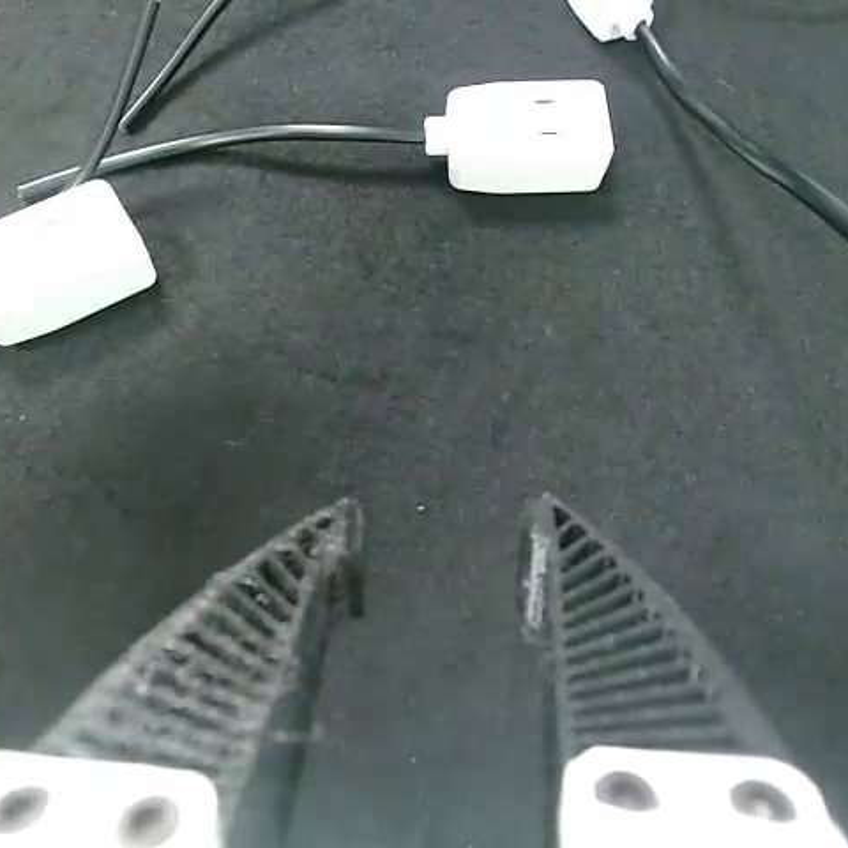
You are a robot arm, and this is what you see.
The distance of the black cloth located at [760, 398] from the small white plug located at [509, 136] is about 10.6 cm.
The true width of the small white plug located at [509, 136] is 3.3 cm.
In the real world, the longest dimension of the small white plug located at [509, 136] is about 5.5 cm.
